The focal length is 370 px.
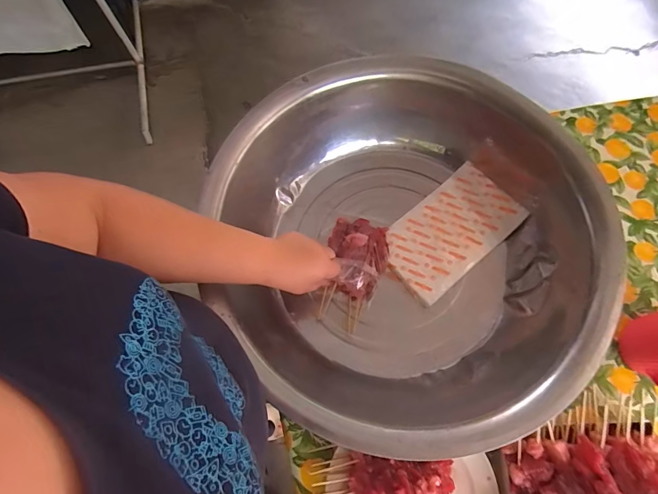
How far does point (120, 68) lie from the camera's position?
1586mm

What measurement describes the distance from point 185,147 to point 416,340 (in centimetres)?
130.9

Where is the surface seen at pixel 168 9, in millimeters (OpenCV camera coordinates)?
(-716, -1059, 1664)

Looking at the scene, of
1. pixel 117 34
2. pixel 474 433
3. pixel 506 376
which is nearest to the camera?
pixel 474 433

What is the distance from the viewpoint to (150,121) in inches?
62.30

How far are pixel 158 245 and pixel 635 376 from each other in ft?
2.481

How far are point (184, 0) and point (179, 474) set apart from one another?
6.789 ft

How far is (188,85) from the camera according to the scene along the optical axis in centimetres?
165.0

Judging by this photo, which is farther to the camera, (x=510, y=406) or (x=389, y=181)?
(x=389, y=181)

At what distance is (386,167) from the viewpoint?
0.730 meters

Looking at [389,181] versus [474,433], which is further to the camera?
[389,181]

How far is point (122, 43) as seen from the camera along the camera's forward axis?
1.551 metres

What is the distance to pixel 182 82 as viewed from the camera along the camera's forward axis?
164.6 cm

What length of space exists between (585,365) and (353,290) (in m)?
0.335

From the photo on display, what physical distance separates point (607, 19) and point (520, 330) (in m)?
1.930

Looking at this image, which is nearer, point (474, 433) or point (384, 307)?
point (474, 433)

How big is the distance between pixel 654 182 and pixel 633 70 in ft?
4.488

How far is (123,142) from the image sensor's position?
1557mm

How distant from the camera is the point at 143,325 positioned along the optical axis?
9.74 inches

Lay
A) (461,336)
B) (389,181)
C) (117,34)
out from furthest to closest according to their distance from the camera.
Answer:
(117,34)
(389,181)
(461,336)

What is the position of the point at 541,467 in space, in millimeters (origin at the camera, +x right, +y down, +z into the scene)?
(289, 299, 507)

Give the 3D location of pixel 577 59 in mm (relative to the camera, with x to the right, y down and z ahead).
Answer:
(1111, -837, 1663)

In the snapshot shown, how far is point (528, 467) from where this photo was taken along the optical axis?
1.679 ft
